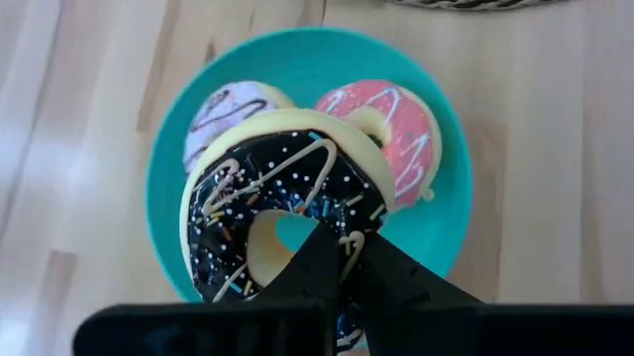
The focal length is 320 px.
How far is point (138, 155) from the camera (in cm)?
25.3
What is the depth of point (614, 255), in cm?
19.9
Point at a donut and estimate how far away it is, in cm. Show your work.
Position in the image: (377, 105)
Opposite edges: (351, 83), (431, 180)
Span in pixels = sqrt((431 - 351)^2 + (180 - 83)^2) = 126 px
Actual span: about 8.0 cm
Depth = focal length * actual span / span in pixels = 320 * 8.0 / 126 = 20.3 cm
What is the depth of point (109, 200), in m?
0.250
